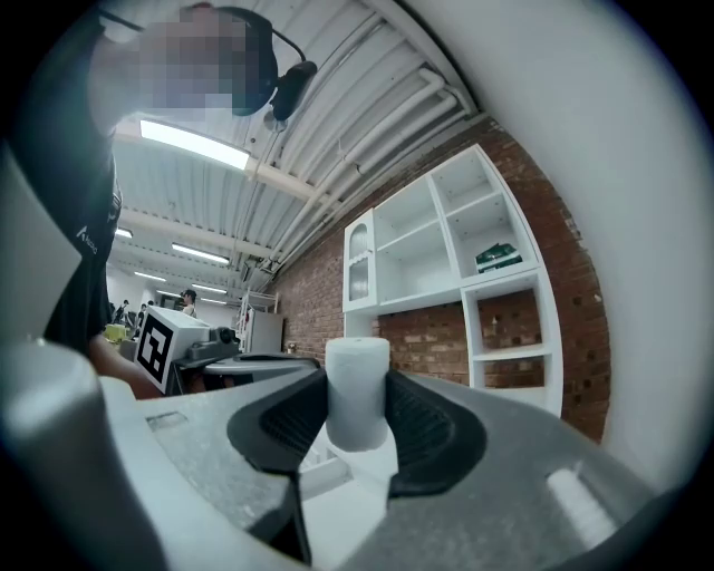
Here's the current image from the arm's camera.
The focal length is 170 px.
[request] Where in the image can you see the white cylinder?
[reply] (358,390)
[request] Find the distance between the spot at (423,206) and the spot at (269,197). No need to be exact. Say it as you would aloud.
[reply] Two thousand two hundred fifty-three millimetres.
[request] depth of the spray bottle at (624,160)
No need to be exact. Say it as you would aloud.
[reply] Not visible.
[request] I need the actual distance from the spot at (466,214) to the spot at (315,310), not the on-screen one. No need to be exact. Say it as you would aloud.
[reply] One thousand nine hundred seventy-two millimetres.
